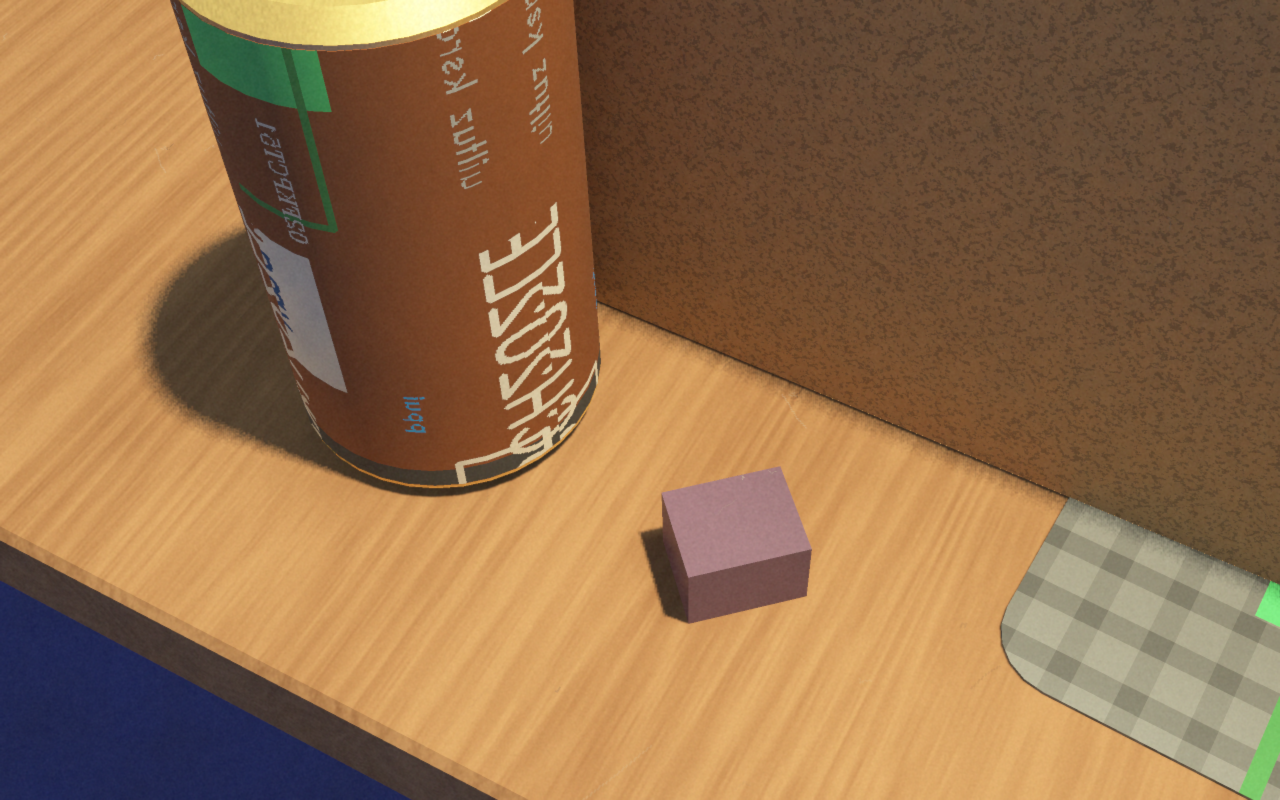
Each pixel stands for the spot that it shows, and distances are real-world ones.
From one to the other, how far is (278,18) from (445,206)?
0.140 feet

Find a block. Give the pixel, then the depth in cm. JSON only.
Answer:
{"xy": [735, 544], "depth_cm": 28.6}

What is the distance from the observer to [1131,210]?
250 millimetres

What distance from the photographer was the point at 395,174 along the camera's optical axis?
0.24 metres

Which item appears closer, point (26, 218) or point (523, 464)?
point (523, 464)

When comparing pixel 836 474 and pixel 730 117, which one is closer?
pixel 730 117

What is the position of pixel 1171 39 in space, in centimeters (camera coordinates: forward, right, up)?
(22.3, 7.9, 5.3)

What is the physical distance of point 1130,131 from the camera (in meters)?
0.24

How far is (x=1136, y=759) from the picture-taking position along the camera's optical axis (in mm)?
275

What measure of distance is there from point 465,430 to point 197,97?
156 mm

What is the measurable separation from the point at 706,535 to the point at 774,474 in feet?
0.06

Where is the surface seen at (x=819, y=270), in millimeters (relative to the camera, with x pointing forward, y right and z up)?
(301, 36, 26)

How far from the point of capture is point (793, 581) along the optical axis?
11.52 inches

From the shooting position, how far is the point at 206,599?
30.2 cm

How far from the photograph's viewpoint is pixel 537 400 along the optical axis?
30.2 cm

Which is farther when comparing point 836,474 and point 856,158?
point 836,474

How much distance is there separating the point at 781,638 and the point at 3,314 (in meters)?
0.20

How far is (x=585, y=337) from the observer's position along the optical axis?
0.31 m
